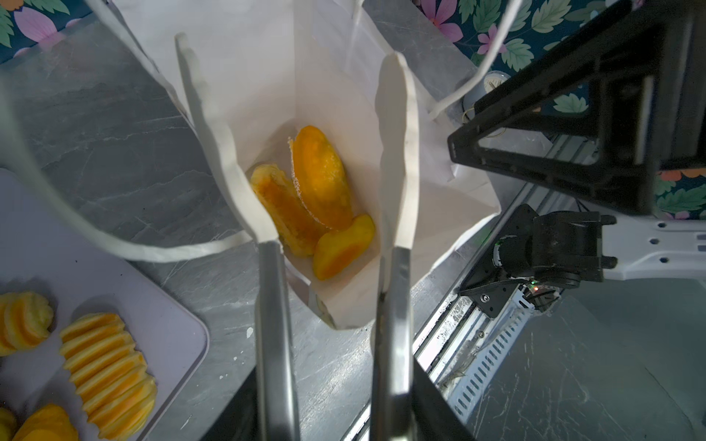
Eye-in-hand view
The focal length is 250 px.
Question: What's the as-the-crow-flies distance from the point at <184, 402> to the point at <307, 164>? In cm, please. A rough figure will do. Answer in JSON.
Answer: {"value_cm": 34}

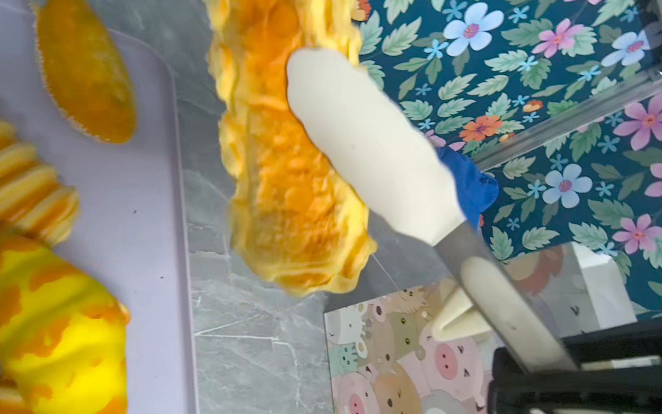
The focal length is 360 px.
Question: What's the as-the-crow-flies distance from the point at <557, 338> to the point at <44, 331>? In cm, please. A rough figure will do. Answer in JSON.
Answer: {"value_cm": 24}

